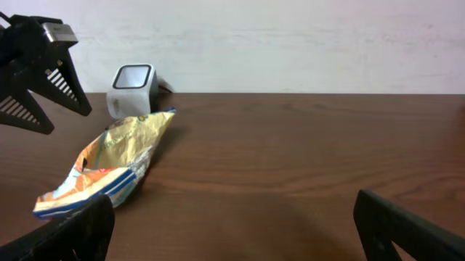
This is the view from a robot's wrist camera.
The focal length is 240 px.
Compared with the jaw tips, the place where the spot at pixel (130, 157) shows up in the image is higher.
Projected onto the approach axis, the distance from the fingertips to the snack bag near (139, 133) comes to 23.2 cm.
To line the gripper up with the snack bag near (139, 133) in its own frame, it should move 13.1 cm to the left and 7.5 cm down.
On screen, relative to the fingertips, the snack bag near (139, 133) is higher.
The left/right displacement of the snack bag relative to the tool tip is 13.1 cm to the left.
